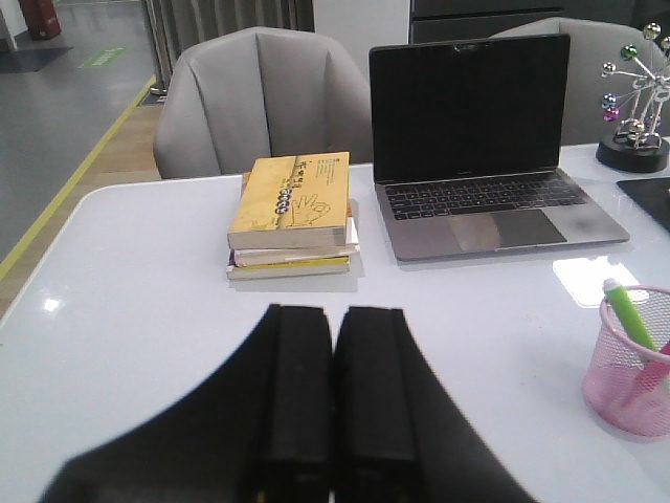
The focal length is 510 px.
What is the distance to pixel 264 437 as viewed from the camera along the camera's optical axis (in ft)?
0.243

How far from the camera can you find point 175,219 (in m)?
0.774

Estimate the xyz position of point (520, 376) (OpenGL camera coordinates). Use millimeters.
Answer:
(177, -142, -495)

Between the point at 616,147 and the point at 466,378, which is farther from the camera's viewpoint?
the point at 616,147

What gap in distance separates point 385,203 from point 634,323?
396 millimetres

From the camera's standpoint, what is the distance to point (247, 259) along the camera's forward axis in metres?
0.636

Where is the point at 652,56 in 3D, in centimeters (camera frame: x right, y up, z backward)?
(61.1, 33.2, -99.7)

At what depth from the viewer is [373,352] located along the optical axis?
0.313 feet

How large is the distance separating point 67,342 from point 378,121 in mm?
507

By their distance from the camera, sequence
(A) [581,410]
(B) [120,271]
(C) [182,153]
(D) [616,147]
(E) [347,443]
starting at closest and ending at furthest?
(E) [347,443] → (A) [581,410] → (B) [120,271] → (D) [616,147] → (C) [182,153]

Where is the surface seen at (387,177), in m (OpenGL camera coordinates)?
(0.083, 0.081, -0.817)

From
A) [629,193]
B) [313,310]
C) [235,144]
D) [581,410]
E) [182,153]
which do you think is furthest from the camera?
[235,144]

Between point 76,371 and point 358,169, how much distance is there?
0.528 metres

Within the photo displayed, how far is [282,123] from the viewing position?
1135 millimetres

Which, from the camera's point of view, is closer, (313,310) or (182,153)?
(313,310)

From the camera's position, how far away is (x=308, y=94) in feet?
3.630

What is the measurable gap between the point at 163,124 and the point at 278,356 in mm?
1003

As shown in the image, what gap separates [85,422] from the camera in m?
0.476

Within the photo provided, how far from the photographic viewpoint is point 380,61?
0.746 metres

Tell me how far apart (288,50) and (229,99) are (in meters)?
0.162

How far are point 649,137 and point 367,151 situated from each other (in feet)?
1.645

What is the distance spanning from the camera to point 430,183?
2.650 feet

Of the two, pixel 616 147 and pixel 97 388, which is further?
pixel 616 147
